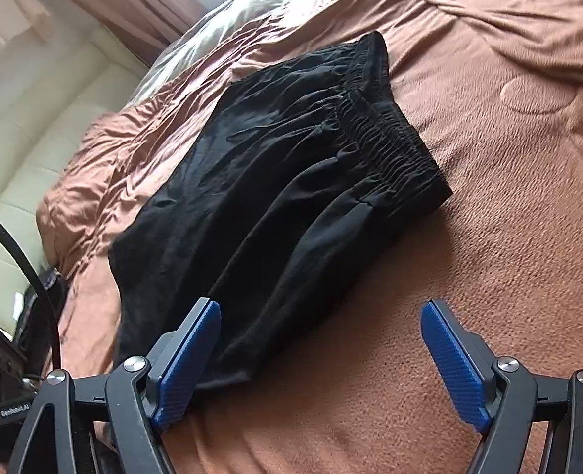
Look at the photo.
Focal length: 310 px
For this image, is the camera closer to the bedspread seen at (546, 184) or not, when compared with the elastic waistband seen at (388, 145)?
yes
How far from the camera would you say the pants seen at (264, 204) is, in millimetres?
Roughly 206 millimetres.
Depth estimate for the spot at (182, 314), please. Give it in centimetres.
Roughly 21.8 centimetres from the viewpoint.
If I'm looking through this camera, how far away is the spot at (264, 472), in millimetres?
About 125 millimetres.
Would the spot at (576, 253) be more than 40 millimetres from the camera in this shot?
yes
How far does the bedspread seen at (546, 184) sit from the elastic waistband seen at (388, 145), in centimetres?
I'd say 9.3 centimetres.
